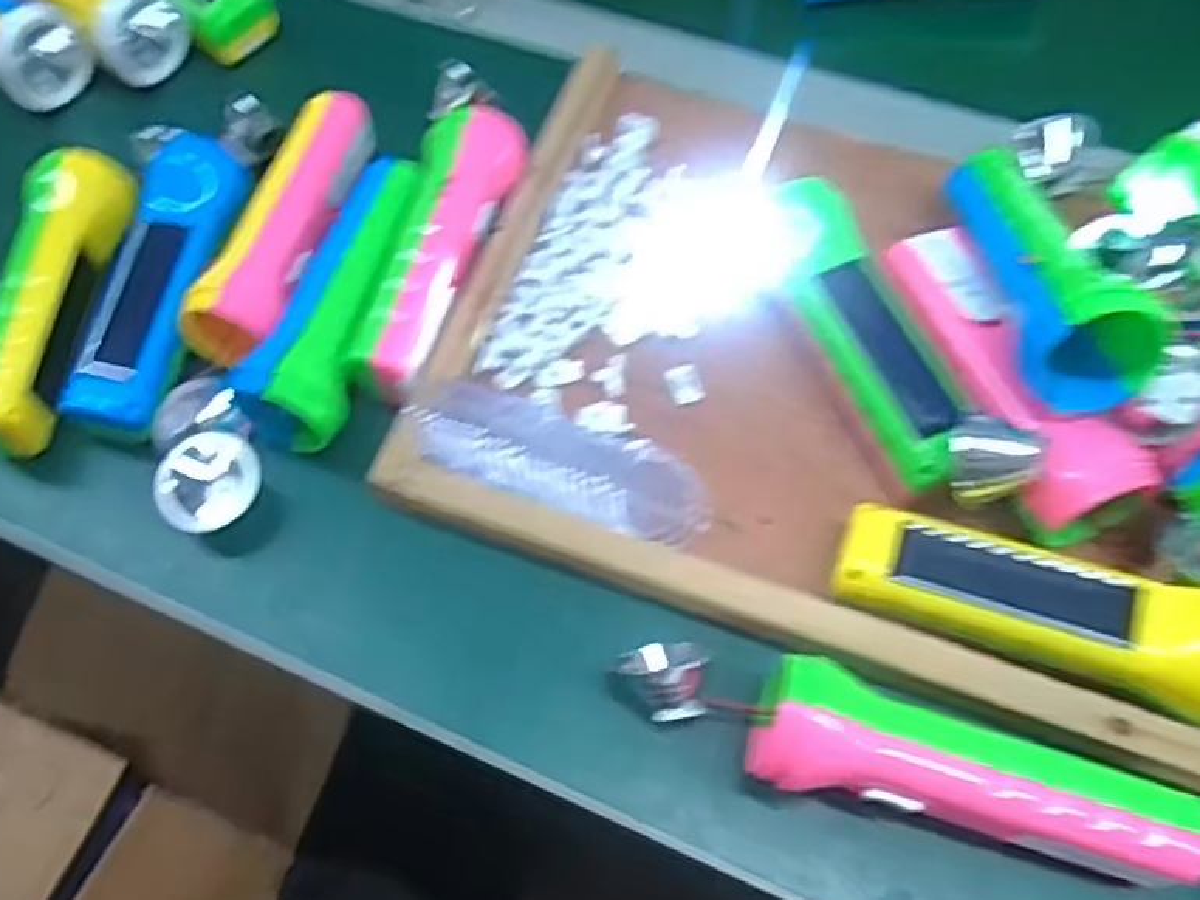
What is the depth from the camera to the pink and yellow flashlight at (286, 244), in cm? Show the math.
Opposite edges: (360, 97), (201, 358)
Real size parallel to the image plane ≈ 15.6 cm
Size in pixels = √((360 - 201)² + (358 - 97)²) = 306 px
Focal length ≈ 970 px
Distance = focal length · real size / size in pixels = 970 · 15.6 / 306 = 49.5 cm
